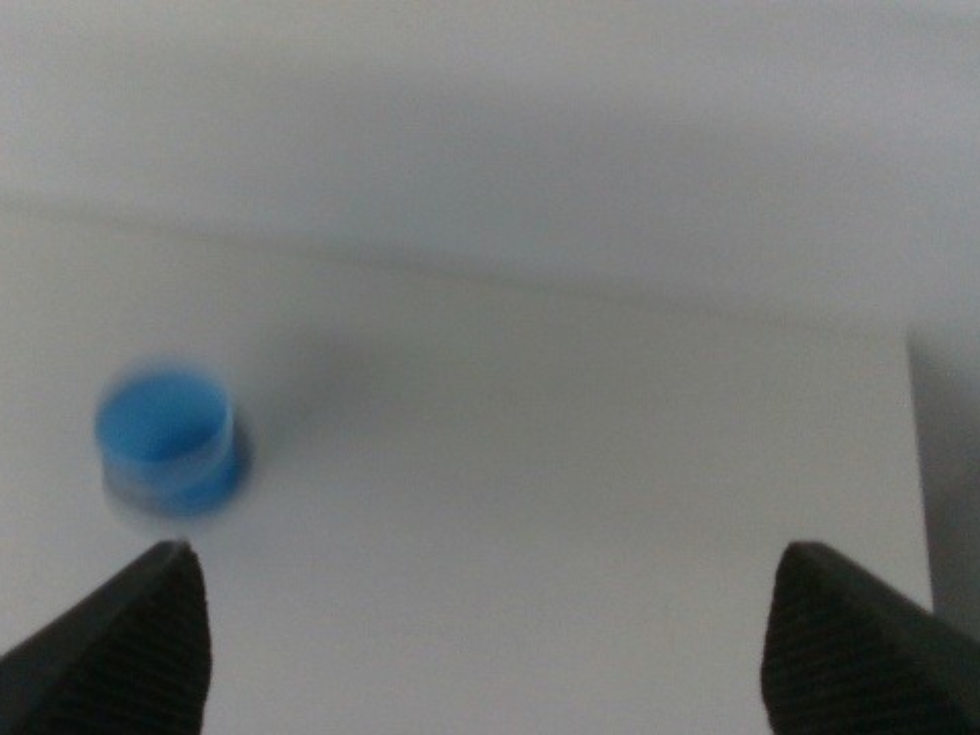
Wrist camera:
i need the depth for the cup
Measure in centimetres. Roughly is fine.
51
Width across the cup, please. Measure in centimetres. Roughly is fine.
7
